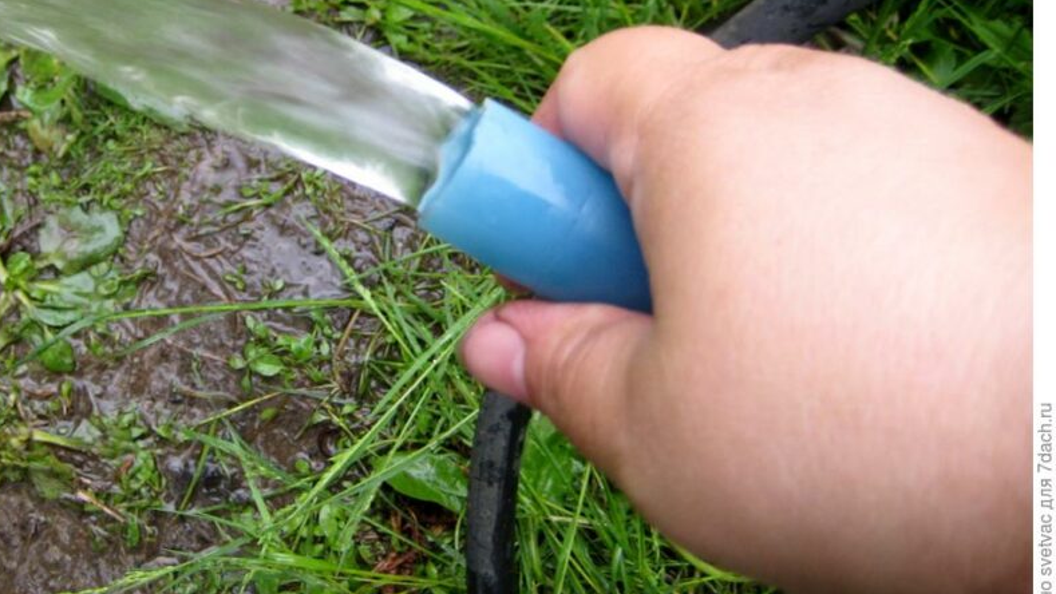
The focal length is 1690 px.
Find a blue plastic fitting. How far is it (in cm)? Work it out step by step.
Position in the image: (534, 213)
Edge pixels: (443, 145), (649, 297)
Apparent size = √((649 - 443)² + (297 - 145)²) = 256 px
Real size ≈ 6.5 cm
Distance = focal length × real size / apparent size = 1690 × 6.5 / 256 = 42.9 cm
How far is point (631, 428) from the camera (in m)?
0.41
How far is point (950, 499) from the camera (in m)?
0.39
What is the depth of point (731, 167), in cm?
40.0
